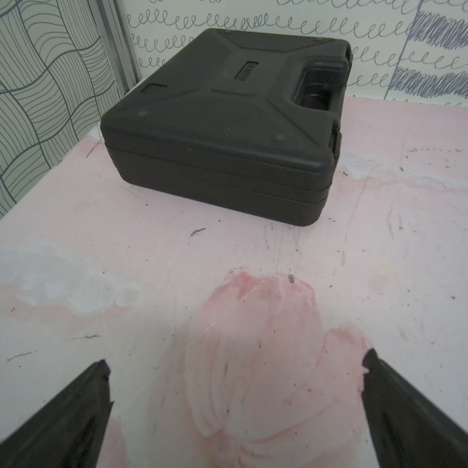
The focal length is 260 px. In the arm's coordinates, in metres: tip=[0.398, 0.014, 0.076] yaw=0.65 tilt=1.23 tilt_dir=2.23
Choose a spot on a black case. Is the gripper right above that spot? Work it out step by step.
Black case: at (223, 133)
Where the gripper would land: (240, 415)
Gap right in the picture ~ -0.010 m
Gap up in the picture ~ 0.146 m
Picture right, in the arm's axes = (cos(yaw), sin(yaw)) = (cos(0.65), sin(0.65)) = (0.796, 0.605)
Picture up, in the arm's axes = (-sin(yaw), cos(yaw)) = (-0.605, 0.796)
Move = gap right * picture right + gap up * picture up = -0.010 * (0.796, 0.605) + 0.146 * (-0.605, 0.796) = (-0.096, 0.110) m
Target = tip + move = (0.398, 0.014) + (-0.096, 0.110) = (0.302, 0.124) m
Distance to move = sqrt((-0.096)**2 + 0.110**2) = 0.146 m
Lined up (within 0.02 m)? 0.146 >= 0.02, so no
